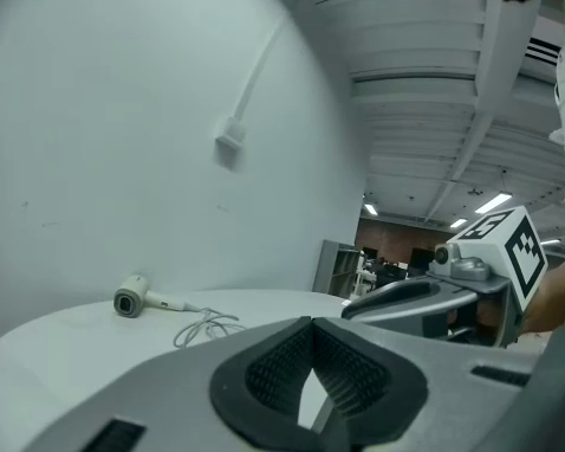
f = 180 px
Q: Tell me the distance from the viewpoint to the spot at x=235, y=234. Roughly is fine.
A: 28 in, roughly.
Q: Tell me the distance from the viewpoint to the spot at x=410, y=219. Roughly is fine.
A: 152 in, roughly.
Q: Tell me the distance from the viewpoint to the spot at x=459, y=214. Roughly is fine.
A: 124 in, roughly.
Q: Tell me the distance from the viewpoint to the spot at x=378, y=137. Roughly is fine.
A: 85 in, roughly.
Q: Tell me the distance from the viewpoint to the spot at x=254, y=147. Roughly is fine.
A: 28 in, roughly.
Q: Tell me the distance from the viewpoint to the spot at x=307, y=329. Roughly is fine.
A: 4 in, roughly.
